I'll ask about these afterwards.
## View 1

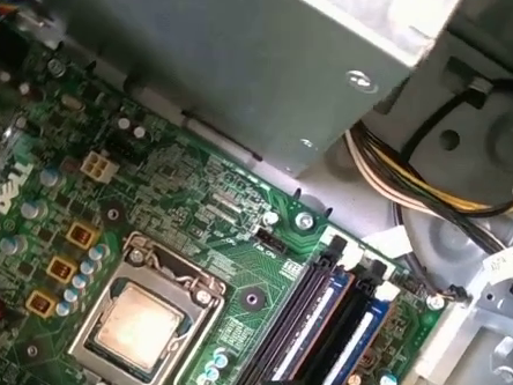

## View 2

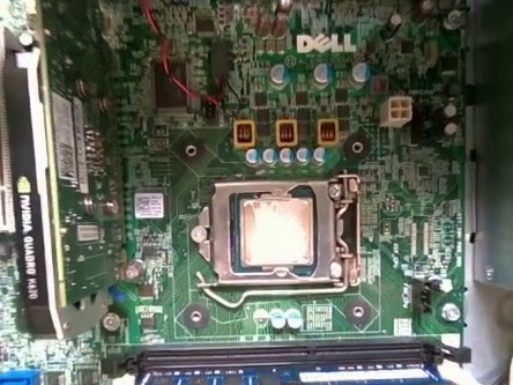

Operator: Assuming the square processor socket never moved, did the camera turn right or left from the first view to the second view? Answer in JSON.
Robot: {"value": "left"}
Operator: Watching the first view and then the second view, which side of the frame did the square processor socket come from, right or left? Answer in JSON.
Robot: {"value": "left"}
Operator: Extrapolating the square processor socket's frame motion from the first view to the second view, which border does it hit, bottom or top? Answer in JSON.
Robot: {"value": "top"}
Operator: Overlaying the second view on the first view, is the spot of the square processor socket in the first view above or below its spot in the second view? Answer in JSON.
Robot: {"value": "below"}
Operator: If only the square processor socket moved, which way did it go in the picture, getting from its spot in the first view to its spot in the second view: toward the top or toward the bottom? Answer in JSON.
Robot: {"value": "toward the top"}
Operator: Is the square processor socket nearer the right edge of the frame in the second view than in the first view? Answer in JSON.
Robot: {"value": "yes"}
